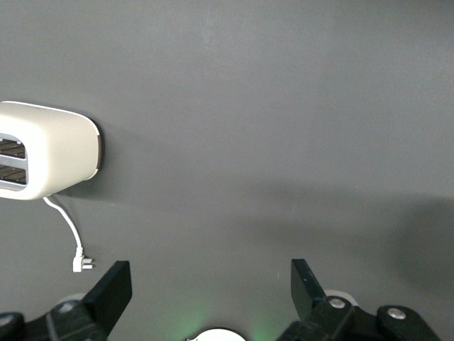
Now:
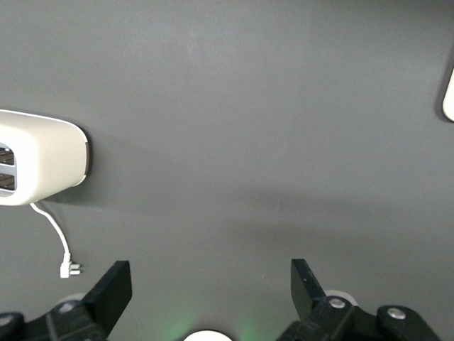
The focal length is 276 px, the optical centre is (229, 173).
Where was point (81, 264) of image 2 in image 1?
[94, 259]
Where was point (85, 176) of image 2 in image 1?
[97, 170]
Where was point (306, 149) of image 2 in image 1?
[327, 144]
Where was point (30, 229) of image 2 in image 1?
[43, 223]
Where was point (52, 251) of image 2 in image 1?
[64, 245]
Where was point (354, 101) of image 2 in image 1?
[380, 93]
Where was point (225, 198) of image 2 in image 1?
[240, 194]
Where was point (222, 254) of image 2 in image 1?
[236, 252]
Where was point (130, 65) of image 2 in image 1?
[143, 54]
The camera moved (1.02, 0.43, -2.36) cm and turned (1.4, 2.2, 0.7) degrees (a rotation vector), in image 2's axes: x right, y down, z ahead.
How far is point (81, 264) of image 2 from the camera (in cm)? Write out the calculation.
Same point in image 1: (94, 259)
Lens distortion: small
Without the rotation = (94, 259) rotated by (-1.4, -2.2, -0.7) degrees = (81, 270)
Disparity in y = 270 - 264 = 6 px, too small to triangulate
Depth by eye ~ 64.0 cm
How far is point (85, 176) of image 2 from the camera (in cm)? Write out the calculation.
Same point in image 1: (97, 170)
Lens distortion: small
Without the rotation = (97, 170) rotated by (-1.4, -2.2, -0.7) degrees = (84, 178)
Disparity in y = 178 - 176 = 2 px, too small to triangulate
Depth by eye ~ 58.0 cm
